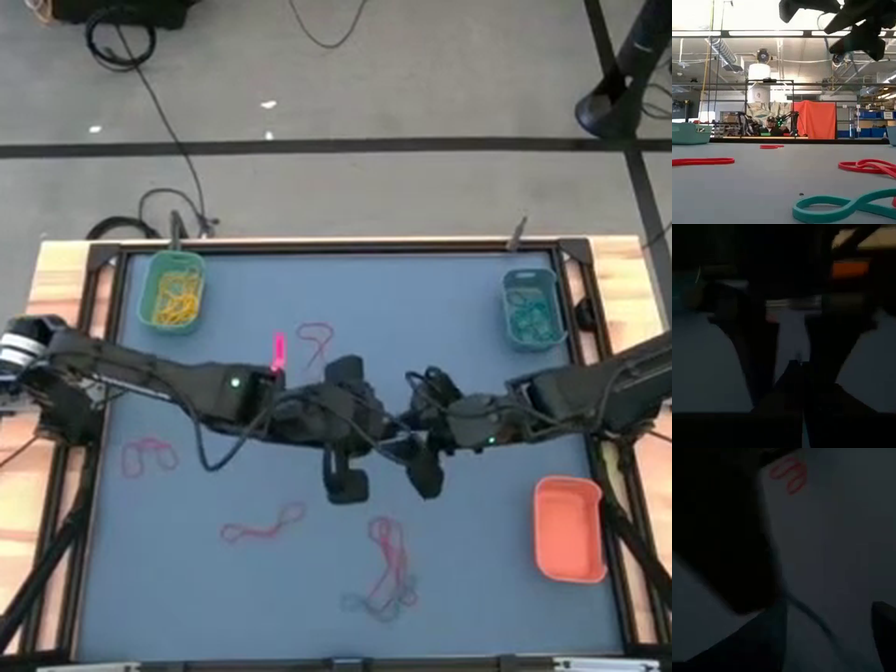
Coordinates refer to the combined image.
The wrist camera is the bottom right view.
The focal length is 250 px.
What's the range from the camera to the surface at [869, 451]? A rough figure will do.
44 centimeters, roughly.
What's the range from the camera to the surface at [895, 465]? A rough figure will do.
39 centimeters, roughly.
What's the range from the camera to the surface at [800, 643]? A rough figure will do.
29 centimeters, roughly.
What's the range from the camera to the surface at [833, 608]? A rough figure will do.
30 centimeters, roughly.
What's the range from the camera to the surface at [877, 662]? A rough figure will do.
24 centimeters, roughly.
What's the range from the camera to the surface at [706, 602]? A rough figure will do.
39 centimeters, roughly.
